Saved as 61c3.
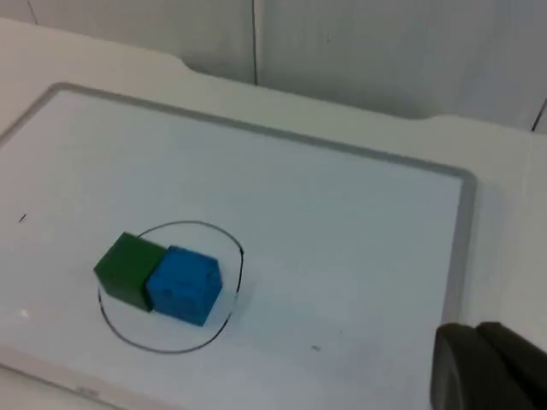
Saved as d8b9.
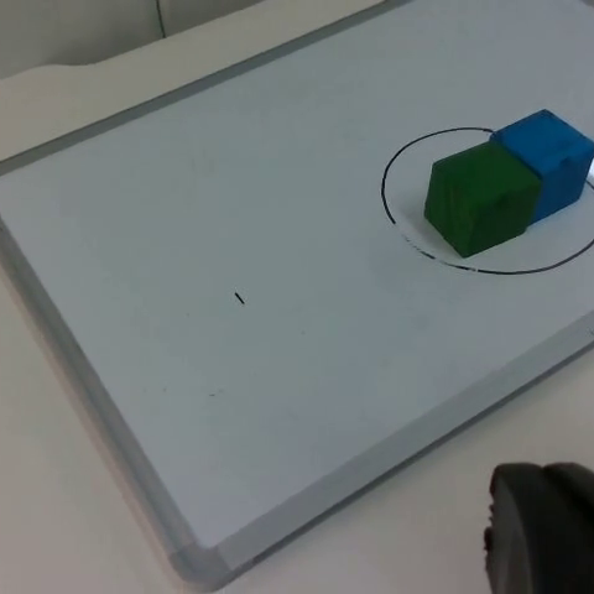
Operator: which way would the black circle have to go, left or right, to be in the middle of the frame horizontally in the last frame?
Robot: left
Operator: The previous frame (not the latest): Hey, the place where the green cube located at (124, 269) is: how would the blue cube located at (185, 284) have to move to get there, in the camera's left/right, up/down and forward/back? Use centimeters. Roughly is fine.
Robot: 6 cm to the left, 1 cm up and 1 cm forward
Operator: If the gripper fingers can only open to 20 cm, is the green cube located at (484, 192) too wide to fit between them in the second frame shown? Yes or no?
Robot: no
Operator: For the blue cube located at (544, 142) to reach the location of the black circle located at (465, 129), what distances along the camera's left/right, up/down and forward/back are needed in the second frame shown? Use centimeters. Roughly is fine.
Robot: 2 cm to the left, 3 cm up and 10 cm forward
